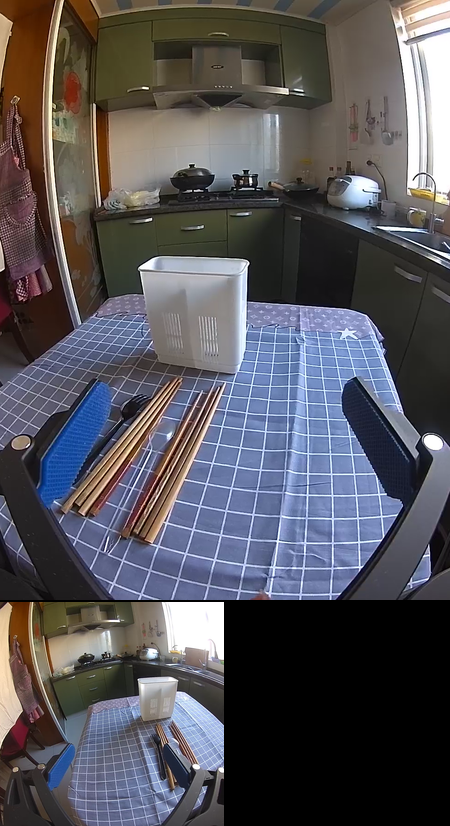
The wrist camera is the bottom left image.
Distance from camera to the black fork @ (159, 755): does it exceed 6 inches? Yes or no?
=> yes
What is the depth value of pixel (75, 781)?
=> Its depth is about 23.6 centimeters.
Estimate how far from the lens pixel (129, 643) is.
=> 201.5 centimeters or so.
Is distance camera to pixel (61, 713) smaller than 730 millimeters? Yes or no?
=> no
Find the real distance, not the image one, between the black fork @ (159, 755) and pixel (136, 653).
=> It comes to 221.6 centimeters.
